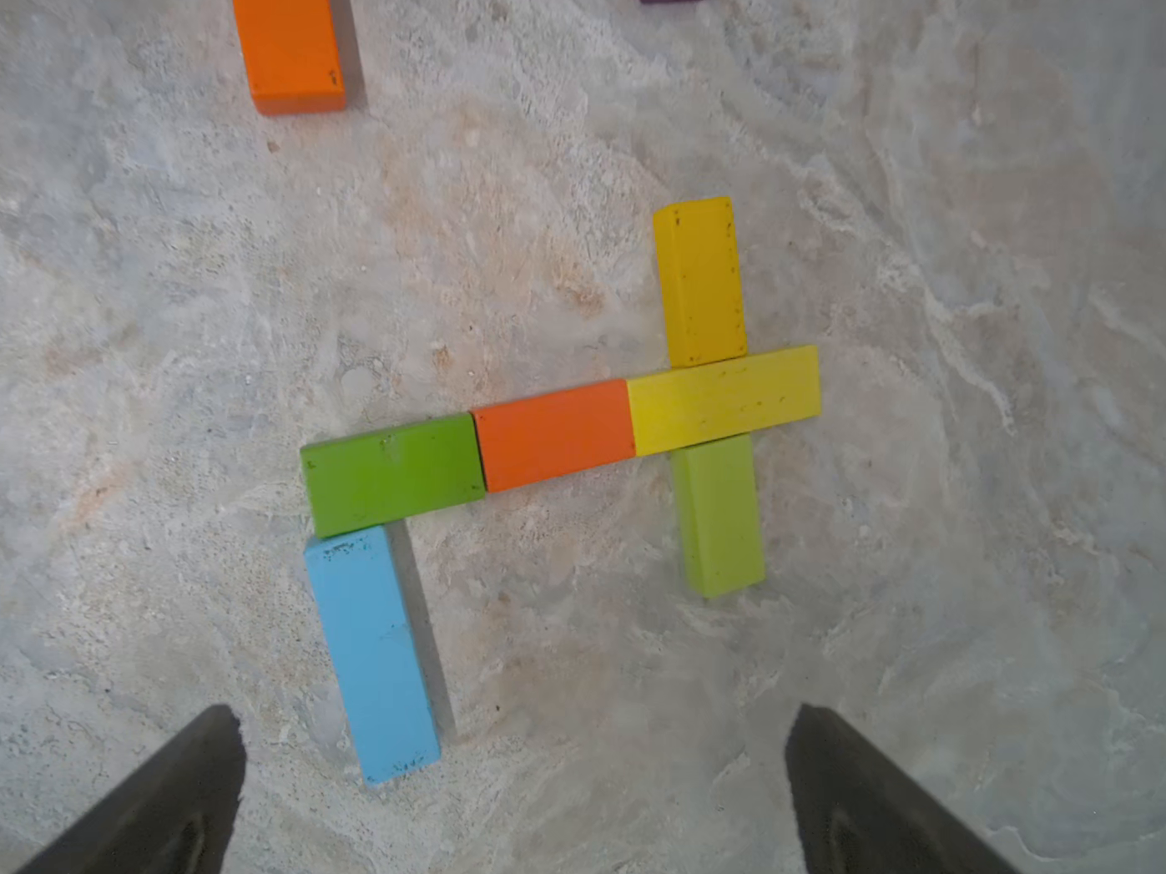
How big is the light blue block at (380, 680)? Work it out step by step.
Actual size ≈ 8.8 cm
Endpoints: (342, 534), (405, 772)
Size in pixels = √((405 − 342)² + (772 − 534)²) = 246 px
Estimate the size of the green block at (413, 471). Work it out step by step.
Actual size ≈ 6.1 cm
Endpoints: (308, 493), (479, 458)
Size in pixels = √((479 − 308)² + (493 − 458)²) = 175 px
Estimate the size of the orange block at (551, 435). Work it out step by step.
Actual size ≈ 6.0 cm
Endpoints: (481, 451), (630, 419)
Size in pixels = √((630 − 481)² + (451 − 419)²) = 152 px
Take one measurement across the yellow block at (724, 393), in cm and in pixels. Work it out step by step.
Actual size ≈ 2.9 cm
Endpoints: (718, 363), (733, 434)
Size in pixels = √((733 − 718)² + (434 − 363)²) = 73 px
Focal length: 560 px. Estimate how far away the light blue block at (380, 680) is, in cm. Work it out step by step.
Distance = focal length × actual size ÷ size in pixels = 560 × 8.8 ÷ 246 = 20.0 cm
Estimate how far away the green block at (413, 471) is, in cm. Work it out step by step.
Distance = focal length × actual size ÷ size in pixels = 560 × 6.1 ÷ 175 = 19.5 cm
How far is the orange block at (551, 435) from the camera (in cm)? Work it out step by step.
Distance = focal length × actual size ÷ size in pixels = 560 × 6.0 ÷ 152 = 22.1 cm
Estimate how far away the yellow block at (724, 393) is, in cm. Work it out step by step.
Distance = focal length × actual size ÷ size in pixels = 560 × 2.9 ÷ 73 = 22.2 cm
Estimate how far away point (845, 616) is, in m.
0.281
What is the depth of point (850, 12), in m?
0.259
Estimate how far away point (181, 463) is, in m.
0.196
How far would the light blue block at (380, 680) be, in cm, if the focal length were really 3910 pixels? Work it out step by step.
Distance = focal length × actual size ÷ size in pixels = 3910 × 8.8 ÷ 246 = 139.9 cm
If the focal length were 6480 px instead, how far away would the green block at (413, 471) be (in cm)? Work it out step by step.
Distance = focal length × actual size ÷ size in pixels = 6480 × 6.1 ÷ 175 = 225.9 cm
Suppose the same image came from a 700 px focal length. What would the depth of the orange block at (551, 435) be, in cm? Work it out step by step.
Distance = focal length × actual size ÷ size in pixels = 700 × 6.0 ÷ 152 = 27.6 cm
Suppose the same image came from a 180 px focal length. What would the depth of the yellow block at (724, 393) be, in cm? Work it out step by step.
Distance = focal length × actual size ÷ size in pixels = 180 × 2.9 ÷ 73 = 7.2 cm
